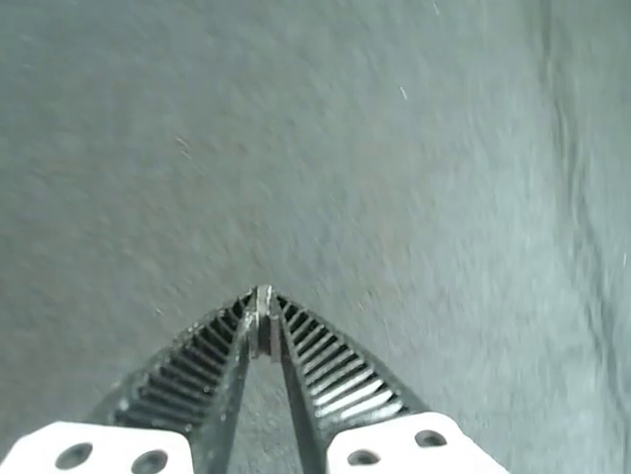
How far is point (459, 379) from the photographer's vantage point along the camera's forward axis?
202 millimetres

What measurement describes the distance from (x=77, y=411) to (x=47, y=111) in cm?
12.1

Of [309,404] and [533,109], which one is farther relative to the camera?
[533,109]

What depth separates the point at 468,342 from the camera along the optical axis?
0.20 meters

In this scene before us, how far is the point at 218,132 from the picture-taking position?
0.602ft

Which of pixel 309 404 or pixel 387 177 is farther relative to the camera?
pixel 387 177

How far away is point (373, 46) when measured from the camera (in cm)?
18.6

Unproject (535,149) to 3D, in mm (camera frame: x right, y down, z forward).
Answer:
(94, -38, 196)

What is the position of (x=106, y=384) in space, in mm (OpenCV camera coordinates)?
(-85, 60, 184)

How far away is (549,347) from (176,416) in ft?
0.59

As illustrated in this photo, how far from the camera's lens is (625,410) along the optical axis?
0.21 m

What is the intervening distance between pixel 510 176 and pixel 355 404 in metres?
0.14

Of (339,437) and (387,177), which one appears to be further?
(387,177)

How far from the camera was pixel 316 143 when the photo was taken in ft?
0.62

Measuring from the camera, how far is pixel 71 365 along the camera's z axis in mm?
182

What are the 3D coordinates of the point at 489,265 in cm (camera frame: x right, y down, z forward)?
(7.6, 1.2, 19.9)

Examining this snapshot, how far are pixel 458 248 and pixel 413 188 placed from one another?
1.28 inches

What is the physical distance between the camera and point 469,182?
0.19 meters

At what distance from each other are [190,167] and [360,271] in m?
0.08

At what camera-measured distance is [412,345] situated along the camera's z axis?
198 mm

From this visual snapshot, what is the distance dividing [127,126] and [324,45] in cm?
8.7
